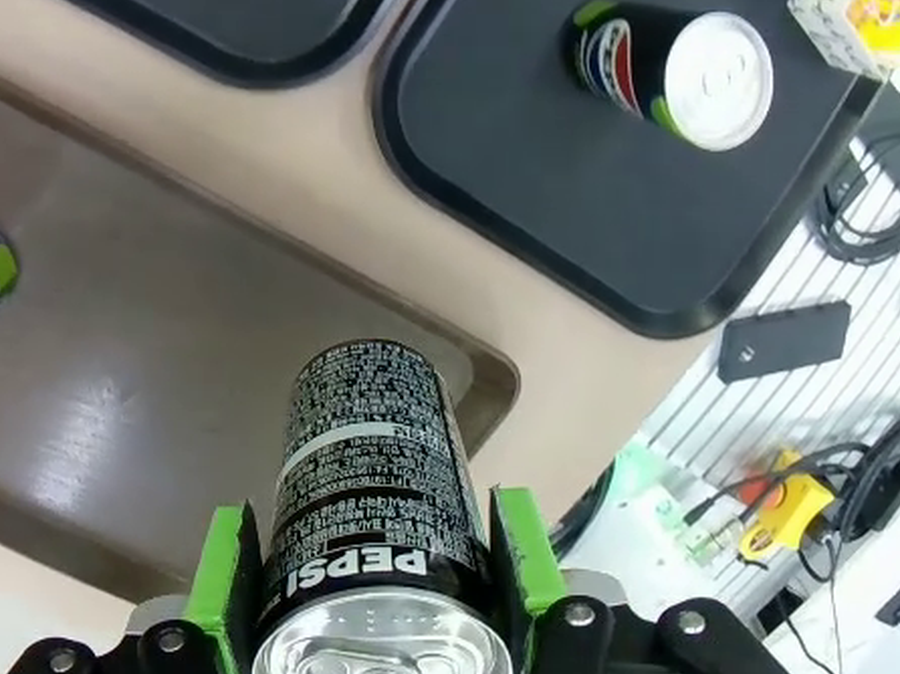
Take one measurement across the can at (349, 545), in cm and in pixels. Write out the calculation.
Actual span ~ 4.1 cm
Edges: (271, 545), (485, 545)
Span in pixels = 485 - 271 = 214 px
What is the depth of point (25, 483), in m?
0.445
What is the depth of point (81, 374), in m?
0.410
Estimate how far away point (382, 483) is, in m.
0.137
